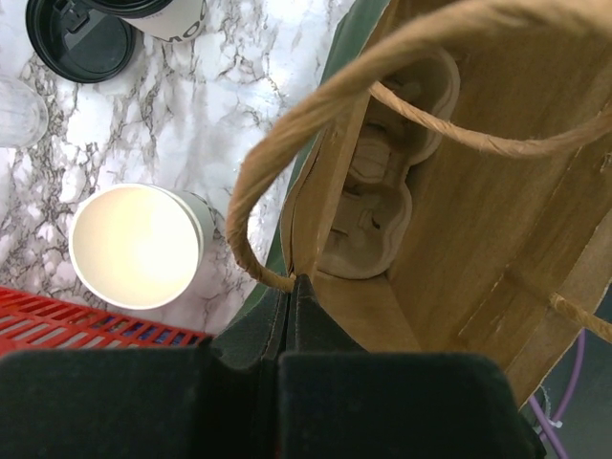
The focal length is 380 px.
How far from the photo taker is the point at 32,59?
351 mm

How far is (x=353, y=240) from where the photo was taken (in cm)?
35.0

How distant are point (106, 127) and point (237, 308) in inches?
8.74

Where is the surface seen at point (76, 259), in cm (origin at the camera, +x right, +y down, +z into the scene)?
(-16.1, 1.8, 25.7)

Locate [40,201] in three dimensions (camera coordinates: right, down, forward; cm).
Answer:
(-27.0, -3.3, 37.3)

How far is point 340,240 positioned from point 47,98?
1.030 feet

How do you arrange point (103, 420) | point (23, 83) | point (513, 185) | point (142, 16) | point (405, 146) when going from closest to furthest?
point (103, 420) → point (513, 185) → point (142, 16) → point (405, 146) → point (23, 83)

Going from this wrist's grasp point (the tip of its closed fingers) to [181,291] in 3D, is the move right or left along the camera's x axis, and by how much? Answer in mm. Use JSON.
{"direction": "left", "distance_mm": 81}

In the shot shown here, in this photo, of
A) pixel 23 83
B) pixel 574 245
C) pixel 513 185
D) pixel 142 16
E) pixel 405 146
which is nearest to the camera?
pixel 574 245

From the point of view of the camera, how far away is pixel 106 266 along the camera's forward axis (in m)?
0.265

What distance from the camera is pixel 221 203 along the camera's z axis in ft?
1.238

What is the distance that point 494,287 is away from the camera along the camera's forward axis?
0.193m

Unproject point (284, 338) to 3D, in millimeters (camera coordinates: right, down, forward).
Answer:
(-5, 24, 85)

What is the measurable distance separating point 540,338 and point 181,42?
0.369 metres

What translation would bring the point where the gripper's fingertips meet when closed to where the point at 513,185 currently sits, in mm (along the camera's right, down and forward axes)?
(112, -43, 42)

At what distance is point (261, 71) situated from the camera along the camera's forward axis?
35.6 cm

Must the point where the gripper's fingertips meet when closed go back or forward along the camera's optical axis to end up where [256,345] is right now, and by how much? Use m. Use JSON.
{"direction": "back", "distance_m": 0.071}

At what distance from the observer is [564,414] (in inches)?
16.54

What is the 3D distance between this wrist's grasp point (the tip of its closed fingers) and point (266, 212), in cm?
23.6

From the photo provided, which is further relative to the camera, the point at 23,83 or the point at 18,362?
the point at 23,83

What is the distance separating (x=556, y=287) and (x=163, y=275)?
0.236 m

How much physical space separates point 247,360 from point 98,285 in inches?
9.36

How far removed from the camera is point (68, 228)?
0.378 meters

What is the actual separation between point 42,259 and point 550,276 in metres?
0.441

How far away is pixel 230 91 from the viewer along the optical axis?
359 mm

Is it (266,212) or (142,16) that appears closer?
(142,16)
